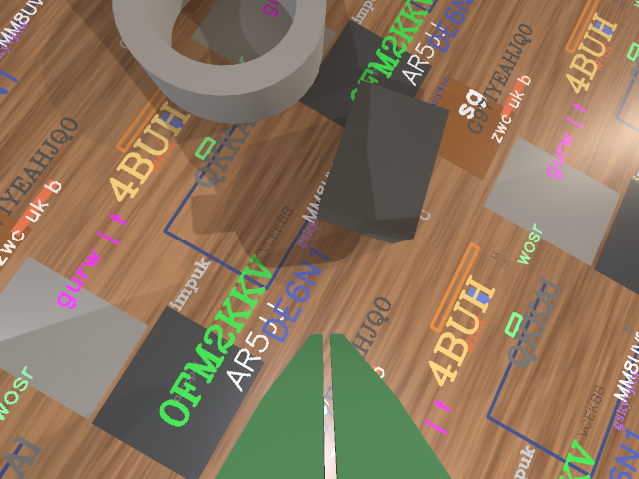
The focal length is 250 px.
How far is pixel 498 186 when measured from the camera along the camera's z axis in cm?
15.1

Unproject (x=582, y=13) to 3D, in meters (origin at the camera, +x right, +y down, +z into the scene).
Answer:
(0.179, -0.154, 0.169)

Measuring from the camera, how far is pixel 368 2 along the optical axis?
16.0 cm

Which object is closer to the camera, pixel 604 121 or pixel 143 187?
pixel 143 187

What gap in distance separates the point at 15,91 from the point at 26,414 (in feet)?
0.570

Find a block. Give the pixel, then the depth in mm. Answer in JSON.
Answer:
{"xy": [383, 164], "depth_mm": 118}

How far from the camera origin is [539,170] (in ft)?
0.505

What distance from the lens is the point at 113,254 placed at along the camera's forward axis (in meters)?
0.134

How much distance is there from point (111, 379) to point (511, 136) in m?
0.266

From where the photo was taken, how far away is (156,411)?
0.126 m

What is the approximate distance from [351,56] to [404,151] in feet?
0.272

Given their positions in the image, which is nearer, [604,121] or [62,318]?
[62,318]

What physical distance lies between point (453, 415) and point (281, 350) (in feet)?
0.328

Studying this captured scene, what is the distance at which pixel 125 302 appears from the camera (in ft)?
0.431

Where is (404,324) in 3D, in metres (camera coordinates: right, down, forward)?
(0.048, 0.048, 0.139)

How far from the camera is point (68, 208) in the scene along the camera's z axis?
135mm

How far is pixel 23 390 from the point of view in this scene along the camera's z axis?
124mm
